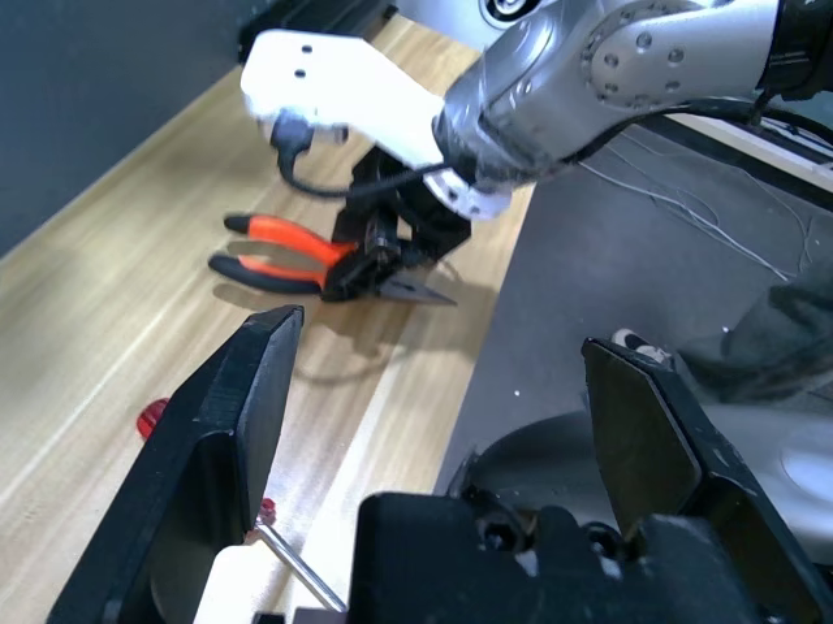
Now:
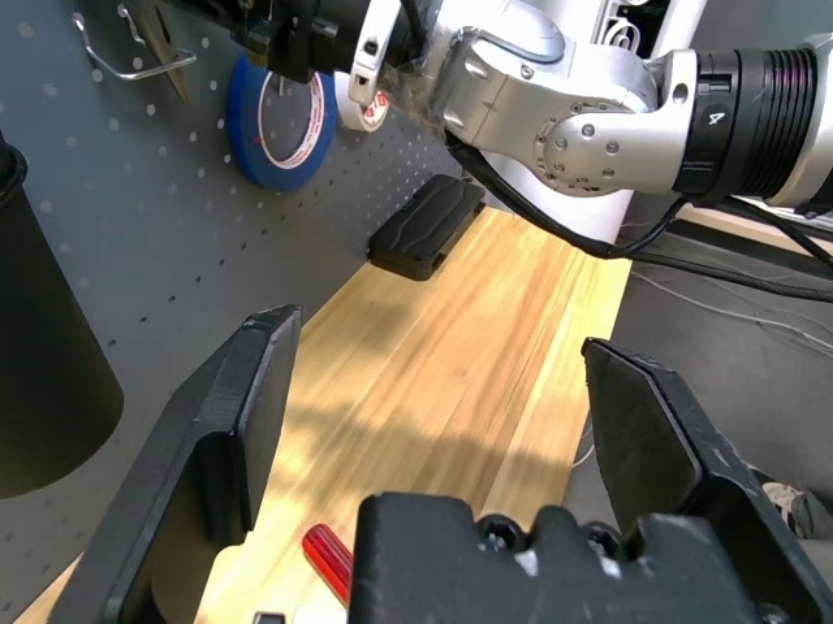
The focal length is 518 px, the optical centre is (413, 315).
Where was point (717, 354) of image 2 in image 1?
[612, 225]
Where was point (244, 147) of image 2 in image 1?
out of view
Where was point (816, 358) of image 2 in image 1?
[696, 234]
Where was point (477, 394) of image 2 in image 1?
hidden
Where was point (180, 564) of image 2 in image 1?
on the gripper
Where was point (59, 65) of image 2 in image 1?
out of view
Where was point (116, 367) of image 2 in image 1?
out of view
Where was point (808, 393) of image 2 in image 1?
[685, 266]
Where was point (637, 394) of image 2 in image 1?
on the gripper
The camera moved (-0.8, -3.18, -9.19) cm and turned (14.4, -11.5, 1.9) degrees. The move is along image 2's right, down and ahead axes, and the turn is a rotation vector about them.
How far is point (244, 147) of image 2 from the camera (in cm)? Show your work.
Match in image 1: out of view, so can't triangulate
Depth by eye ≈ 33.9 cm
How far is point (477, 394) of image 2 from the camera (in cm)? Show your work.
Match in image 1: hidden, so can't triangulate
Depth by eye ≈ 46.9 cm
